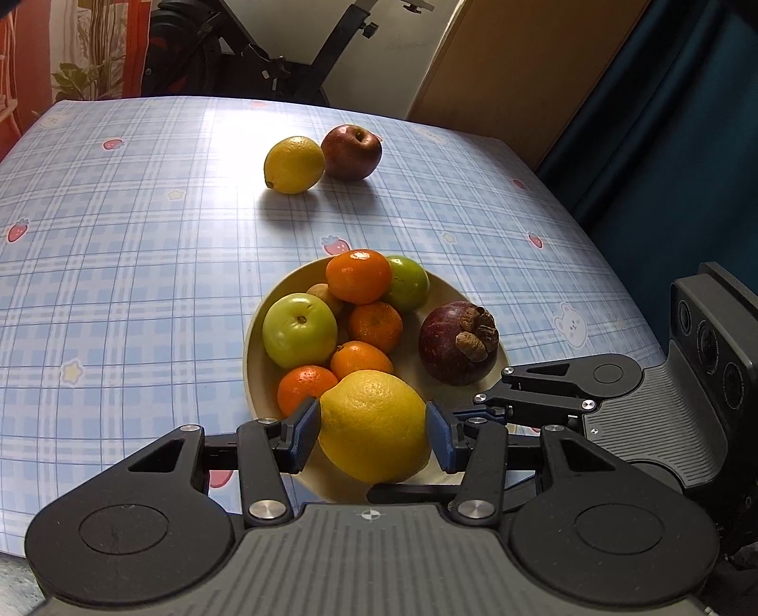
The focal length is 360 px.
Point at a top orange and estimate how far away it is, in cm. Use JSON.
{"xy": [359, 276], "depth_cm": 23.3}
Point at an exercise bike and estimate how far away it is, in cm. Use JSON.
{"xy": [185, 60], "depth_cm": 78.7}
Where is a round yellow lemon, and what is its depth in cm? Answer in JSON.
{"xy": [372, 435], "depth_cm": 14.7}
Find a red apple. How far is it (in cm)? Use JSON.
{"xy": [351, 148], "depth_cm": 33.1}
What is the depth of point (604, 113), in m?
0.54
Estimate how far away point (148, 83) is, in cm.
82.8
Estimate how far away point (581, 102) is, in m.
0.55
